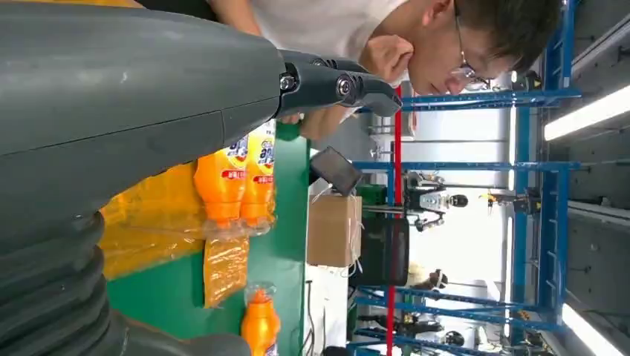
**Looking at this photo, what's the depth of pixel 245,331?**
About 56.5 centimeters from the camera.

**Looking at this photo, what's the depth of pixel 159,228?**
About 40.7 centimeters from the camera.

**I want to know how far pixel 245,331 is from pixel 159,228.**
My estimate is 27.2 centimeters.

